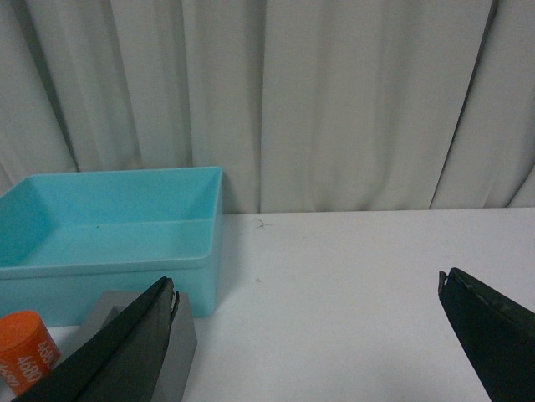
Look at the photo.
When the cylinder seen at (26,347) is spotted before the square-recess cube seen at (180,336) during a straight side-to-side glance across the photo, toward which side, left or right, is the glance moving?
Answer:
Right.
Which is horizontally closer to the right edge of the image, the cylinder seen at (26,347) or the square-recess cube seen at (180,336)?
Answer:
The square-recess cube.
